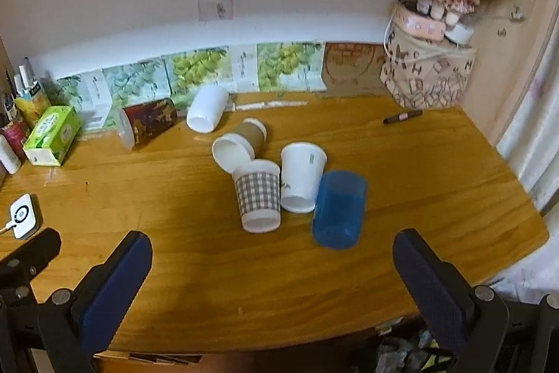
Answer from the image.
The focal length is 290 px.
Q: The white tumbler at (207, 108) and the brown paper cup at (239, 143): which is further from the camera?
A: the white tumbler
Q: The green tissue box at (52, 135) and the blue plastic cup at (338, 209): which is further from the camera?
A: the green tissue box
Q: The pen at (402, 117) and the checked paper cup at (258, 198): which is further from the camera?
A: the pen
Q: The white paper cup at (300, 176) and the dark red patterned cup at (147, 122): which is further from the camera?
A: the dark red patterned cup
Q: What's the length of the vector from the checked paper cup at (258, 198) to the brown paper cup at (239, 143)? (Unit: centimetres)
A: 9.9 cm
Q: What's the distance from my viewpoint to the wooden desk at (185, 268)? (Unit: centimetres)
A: 36.0 cm
